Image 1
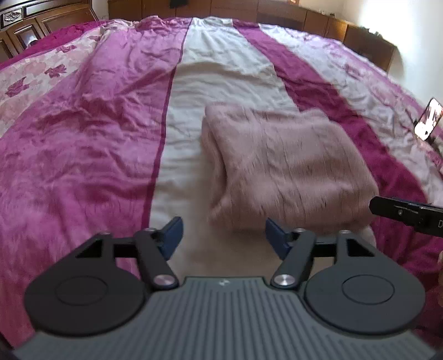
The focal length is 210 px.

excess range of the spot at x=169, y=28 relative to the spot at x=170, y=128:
598 mm.
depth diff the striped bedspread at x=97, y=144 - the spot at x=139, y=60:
-269 mm.
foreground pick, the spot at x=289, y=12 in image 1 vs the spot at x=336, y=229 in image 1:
The spot at x=336, y=229 in image 1.
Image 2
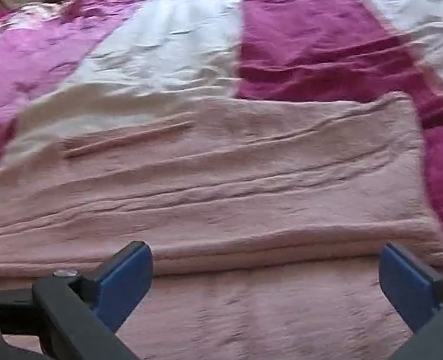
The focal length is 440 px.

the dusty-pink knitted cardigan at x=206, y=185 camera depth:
313 mm.
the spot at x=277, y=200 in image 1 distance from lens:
193 mm.
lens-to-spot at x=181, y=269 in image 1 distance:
183 mm.
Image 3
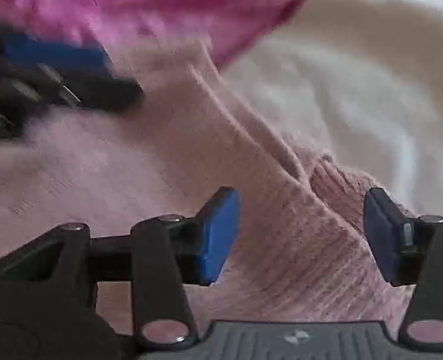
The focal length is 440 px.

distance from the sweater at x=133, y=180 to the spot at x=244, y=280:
82 mm.
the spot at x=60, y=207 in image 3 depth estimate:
216 mm.
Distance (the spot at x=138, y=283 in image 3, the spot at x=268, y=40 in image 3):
228 mm.
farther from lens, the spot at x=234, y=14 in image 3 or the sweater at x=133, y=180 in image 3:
The spot at x=234, y=14 in image 3.
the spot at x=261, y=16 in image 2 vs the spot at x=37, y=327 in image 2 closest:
The spot at x=37, y=327 in image 2.
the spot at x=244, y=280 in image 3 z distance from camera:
184 mm.
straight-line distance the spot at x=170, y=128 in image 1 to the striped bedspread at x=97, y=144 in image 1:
130 mm.
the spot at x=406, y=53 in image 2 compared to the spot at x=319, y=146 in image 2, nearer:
The spot at x=319, y=146 in image 2.
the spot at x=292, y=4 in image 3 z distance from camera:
278 mm.
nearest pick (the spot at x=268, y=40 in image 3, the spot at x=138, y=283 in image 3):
The spot at x=138, y=283 in image 3.
